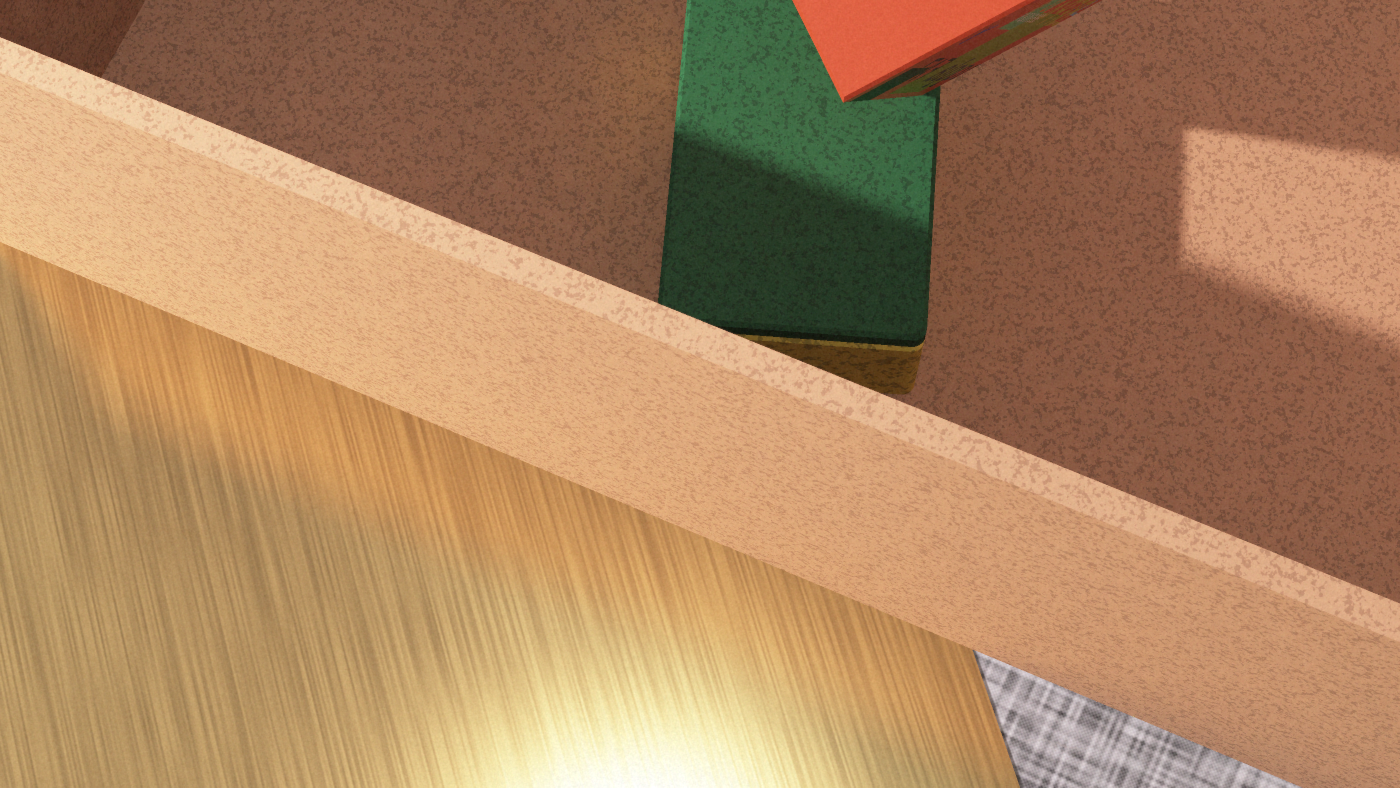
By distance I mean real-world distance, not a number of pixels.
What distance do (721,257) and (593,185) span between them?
0.195ft

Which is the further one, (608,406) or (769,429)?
(608,406)

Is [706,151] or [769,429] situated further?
[706,151]

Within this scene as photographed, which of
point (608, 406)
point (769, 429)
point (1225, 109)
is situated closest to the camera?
point (769, 429)

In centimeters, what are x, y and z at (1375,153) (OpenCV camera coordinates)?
(15.8, -5.6, 53.6)

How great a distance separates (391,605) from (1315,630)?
0.684 feet

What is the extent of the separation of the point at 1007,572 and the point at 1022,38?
118mm

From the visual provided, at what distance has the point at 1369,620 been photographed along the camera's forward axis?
0.381 meters

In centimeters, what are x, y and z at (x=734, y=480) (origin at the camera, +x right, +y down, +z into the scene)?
(0.7, 1.7, 45.9)

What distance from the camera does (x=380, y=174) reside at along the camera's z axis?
53.8cm

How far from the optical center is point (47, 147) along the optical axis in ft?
1.472

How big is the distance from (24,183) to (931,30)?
19.6 cm

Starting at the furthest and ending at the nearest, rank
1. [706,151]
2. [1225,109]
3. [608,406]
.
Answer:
[1225,109] → [706,151] → [608,406]

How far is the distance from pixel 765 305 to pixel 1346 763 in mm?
151

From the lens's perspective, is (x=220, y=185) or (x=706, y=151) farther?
(x=706, y=151)

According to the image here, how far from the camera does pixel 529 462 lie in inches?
20.33

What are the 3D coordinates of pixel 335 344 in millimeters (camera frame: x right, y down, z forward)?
(-79, -11, 493)

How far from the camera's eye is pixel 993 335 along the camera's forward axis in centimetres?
52.3

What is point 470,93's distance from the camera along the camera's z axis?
0.544 metres

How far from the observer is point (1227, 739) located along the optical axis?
1.579 ft

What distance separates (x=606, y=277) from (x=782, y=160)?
5.7cm

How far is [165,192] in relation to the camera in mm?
443

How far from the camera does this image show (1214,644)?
42.4 centimetres
